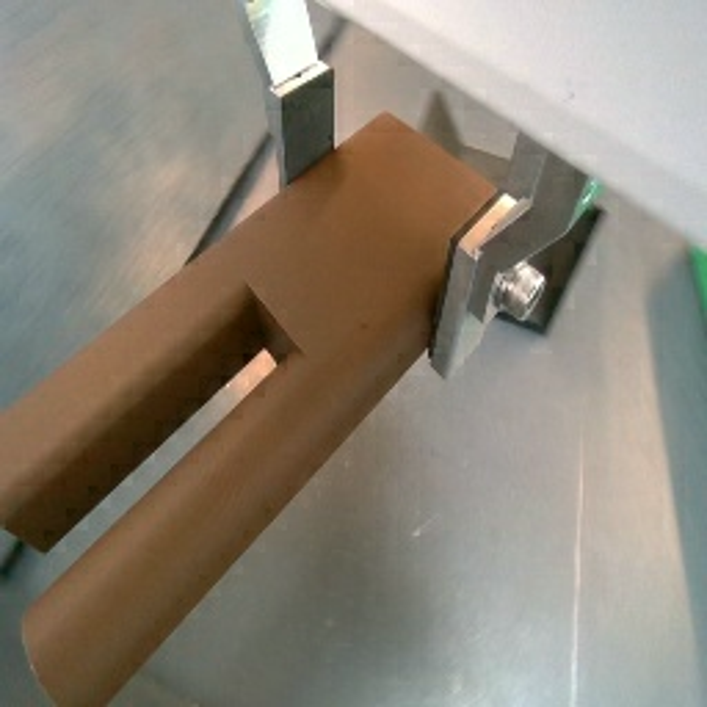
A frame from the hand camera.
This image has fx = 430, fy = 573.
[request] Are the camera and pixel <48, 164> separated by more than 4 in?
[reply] yes
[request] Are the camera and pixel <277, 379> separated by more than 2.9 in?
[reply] yes
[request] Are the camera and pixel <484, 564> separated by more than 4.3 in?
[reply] yes
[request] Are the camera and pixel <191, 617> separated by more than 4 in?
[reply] yes
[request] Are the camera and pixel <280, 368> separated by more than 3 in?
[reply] yes
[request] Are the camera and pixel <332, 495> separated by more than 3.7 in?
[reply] yes
